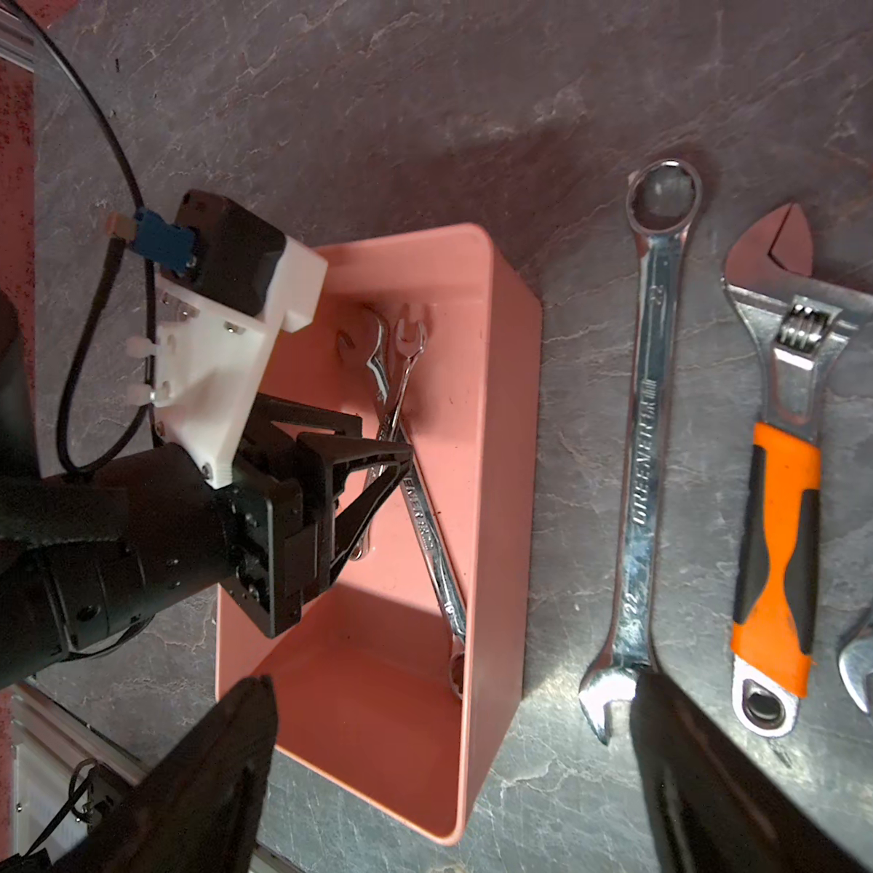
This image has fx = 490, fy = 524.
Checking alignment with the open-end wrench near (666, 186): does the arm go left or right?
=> right
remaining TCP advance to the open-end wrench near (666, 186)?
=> about 0.194 metres
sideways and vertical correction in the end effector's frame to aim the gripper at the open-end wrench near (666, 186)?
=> right by 0.102 metres and up by 0.080 metres
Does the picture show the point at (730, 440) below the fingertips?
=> no
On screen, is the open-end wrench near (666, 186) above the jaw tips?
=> yes
